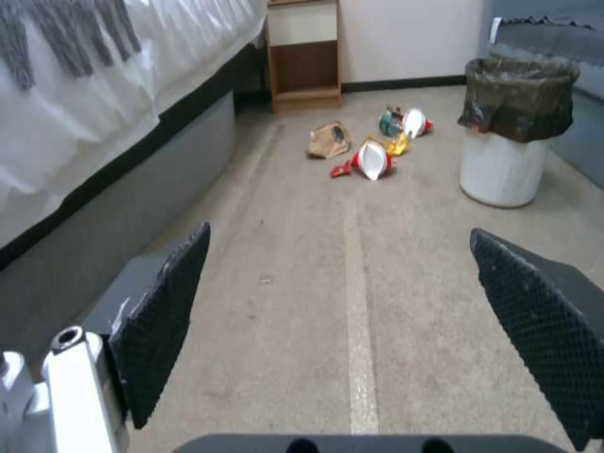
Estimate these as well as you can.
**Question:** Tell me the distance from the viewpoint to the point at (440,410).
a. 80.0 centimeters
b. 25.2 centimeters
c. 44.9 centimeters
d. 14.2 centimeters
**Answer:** c.

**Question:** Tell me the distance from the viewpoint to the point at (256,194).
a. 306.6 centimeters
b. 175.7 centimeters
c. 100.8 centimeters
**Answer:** c.

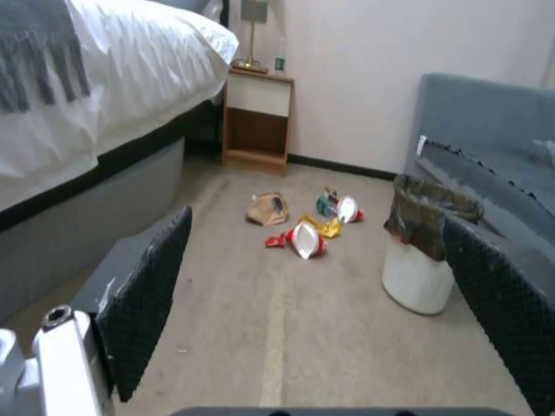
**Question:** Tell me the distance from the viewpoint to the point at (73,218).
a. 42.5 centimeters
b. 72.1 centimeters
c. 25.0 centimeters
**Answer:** b.

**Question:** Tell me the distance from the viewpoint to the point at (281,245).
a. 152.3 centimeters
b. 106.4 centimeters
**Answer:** b.

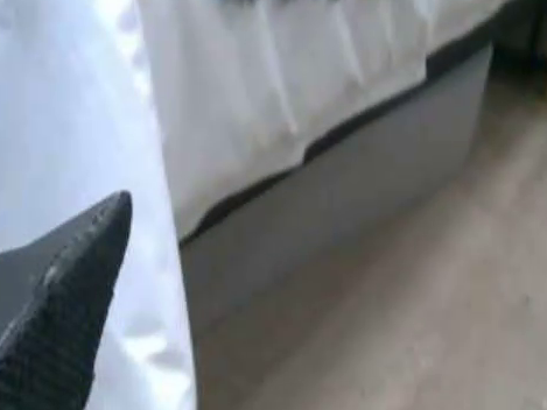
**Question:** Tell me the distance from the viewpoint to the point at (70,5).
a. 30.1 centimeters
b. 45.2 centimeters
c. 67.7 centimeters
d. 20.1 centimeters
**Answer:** a.

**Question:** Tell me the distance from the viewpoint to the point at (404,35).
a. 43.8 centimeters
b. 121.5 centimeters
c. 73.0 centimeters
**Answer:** c.

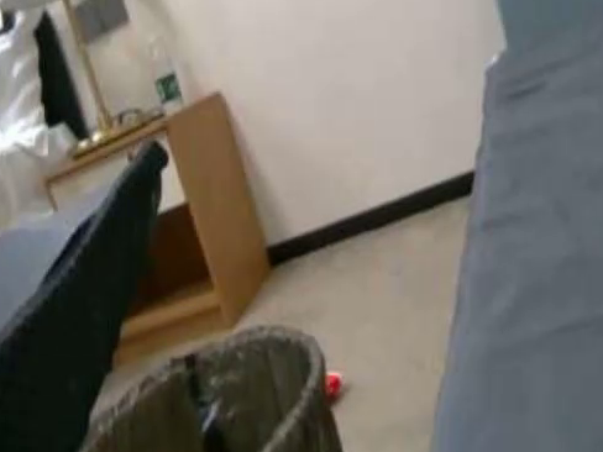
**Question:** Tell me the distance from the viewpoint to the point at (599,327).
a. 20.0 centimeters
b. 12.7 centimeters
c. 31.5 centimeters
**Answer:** c.

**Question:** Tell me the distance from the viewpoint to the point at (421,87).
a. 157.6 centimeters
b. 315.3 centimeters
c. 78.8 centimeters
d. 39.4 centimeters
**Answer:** a.

